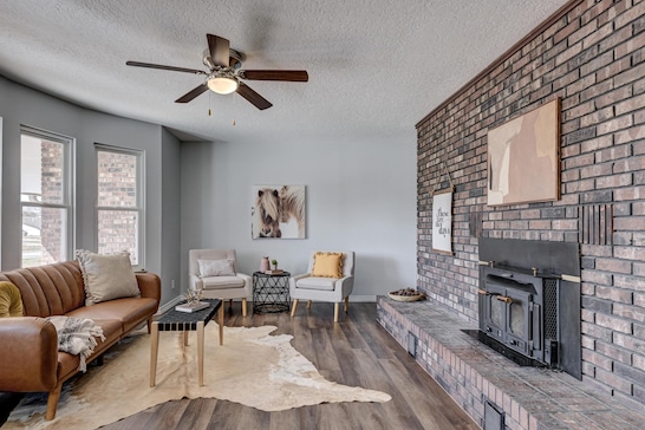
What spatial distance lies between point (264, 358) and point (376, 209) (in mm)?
3276

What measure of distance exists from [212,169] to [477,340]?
15.3ft

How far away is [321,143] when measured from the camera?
6.10m

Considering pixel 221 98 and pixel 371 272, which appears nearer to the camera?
pixel 221 98

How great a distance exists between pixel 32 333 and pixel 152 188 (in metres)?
3.15

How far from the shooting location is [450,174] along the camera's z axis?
3981 millimetres

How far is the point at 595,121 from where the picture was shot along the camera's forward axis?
2.11 m

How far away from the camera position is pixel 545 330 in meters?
2.37

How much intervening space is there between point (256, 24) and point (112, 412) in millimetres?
2711

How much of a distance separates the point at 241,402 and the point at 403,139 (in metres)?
4.61

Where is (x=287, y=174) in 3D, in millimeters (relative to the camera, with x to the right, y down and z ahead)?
(-561, -649, 6072)

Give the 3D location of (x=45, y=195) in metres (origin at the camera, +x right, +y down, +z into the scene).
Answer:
(-3.02, -0.21, 4.10)

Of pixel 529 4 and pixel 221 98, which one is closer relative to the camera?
pixel 529 4

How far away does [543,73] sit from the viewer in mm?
2535

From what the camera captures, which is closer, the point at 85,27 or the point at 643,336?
the point at 643,336

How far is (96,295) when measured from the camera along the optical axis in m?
3.72

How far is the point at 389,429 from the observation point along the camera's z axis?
7.42 ft

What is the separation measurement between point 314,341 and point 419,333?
45.6 inches

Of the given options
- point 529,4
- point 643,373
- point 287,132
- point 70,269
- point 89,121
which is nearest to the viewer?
point 643,373

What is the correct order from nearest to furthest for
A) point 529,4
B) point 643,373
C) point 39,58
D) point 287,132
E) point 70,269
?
1. point 643,373
2. point 529,4
3. point 39,58
4. point 70,269
5. point 287,132

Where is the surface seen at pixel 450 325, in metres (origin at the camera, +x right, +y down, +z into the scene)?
(1.13, 0.98, 3.35)

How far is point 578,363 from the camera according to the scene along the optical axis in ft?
7.11

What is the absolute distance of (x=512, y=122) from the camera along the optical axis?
2.84 meters
